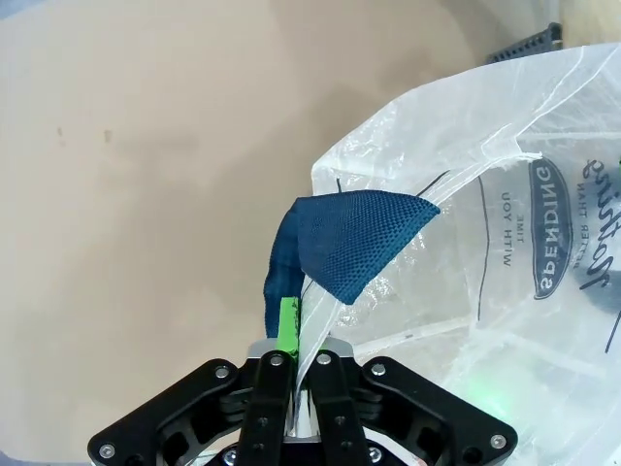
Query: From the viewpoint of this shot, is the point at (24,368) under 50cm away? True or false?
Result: true
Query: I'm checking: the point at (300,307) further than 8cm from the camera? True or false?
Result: true
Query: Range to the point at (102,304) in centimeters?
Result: 33.0cm
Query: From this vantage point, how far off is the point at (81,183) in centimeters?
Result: 30.4cm
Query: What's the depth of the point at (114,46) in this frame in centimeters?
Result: 28.5cm
